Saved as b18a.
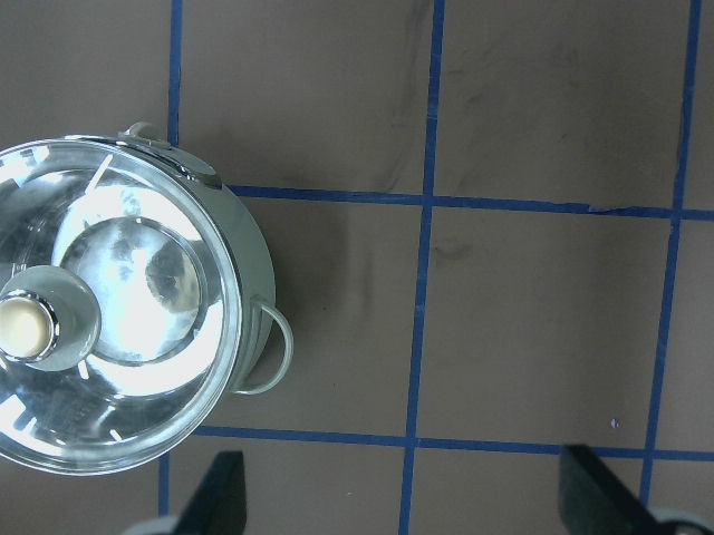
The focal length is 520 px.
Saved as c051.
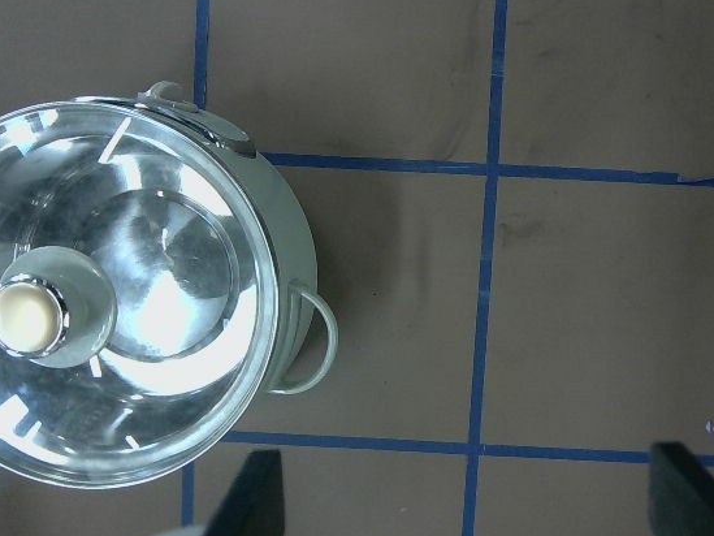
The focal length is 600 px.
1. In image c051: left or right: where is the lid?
Left
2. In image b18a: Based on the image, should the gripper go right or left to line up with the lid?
Left
